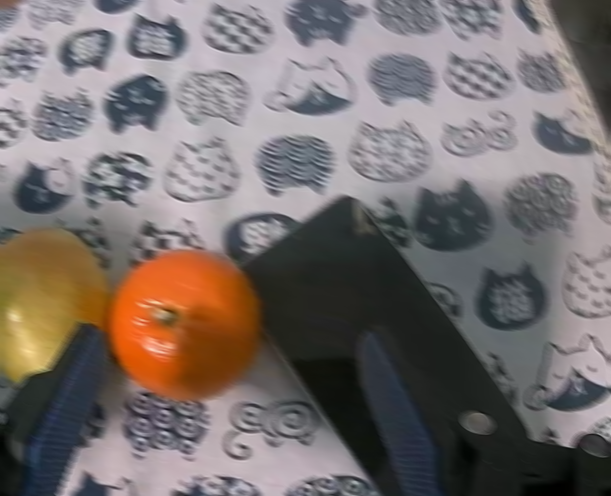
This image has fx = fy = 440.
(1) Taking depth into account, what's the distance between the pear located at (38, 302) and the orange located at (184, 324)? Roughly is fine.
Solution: About 2 inches apart.
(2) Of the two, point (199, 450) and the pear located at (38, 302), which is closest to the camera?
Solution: The pear located at (38, 302), it seems.
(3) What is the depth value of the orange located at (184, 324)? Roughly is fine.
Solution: 6 inches.
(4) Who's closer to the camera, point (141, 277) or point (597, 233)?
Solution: It's point (141, 277).
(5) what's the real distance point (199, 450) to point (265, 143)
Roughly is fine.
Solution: 6 inches
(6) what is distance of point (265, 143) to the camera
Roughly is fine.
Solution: Close to 9 inches.
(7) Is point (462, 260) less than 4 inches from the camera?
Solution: Nope
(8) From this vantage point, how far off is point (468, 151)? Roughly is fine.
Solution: 9 inches.
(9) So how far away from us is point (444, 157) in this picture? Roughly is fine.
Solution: 9 inches.
